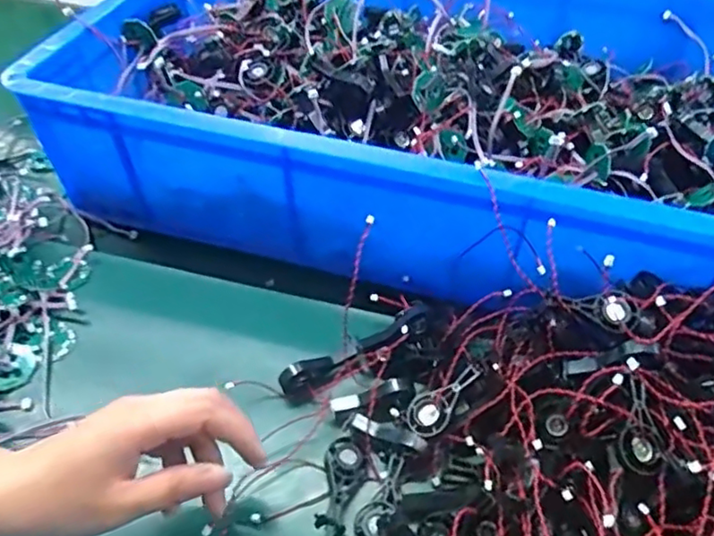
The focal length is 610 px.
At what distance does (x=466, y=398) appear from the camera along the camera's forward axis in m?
0.436

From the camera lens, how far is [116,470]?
0.312 meters

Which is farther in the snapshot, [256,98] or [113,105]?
[256,98]

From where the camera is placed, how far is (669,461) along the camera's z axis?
1.178ft

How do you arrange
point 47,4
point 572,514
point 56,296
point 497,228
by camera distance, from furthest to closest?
point 47,4, point 56,296, point 497,228, point 572,514

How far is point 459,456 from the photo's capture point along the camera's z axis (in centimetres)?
41.4

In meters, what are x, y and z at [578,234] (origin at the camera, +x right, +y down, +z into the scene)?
(0.159, -0.024, 0.428)

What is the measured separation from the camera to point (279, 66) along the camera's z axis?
1.837ft

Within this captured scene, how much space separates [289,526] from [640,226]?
1.011 ft

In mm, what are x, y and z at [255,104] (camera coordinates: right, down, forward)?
(-90, -147, 555)

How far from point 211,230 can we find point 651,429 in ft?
1.320

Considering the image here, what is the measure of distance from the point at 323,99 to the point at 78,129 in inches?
8.07

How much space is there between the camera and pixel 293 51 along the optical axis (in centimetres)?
56.1

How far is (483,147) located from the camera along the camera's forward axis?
51.2cm

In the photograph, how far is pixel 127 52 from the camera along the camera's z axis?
575 mm

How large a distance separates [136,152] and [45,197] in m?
0.121

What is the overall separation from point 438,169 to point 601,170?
0.165m

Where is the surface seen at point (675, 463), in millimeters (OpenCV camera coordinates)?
(192, 118, 358)

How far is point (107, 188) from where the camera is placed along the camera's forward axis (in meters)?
0.570

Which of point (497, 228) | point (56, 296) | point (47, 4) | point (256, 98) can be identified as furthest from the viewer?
point (47, 4)

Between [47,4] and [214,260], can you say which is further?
[47,4]

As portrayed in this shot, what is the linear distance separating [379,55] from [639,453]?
38.3 centimetres
